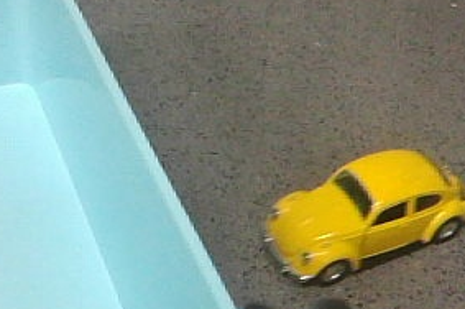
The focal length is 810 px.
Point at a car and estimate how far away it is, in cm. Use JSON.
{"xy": [388, 201], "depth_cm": 38.3}
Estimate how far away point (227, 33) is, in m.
0.557
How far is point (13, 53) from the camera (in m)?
0.463
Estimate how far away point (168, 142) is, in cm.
46.1
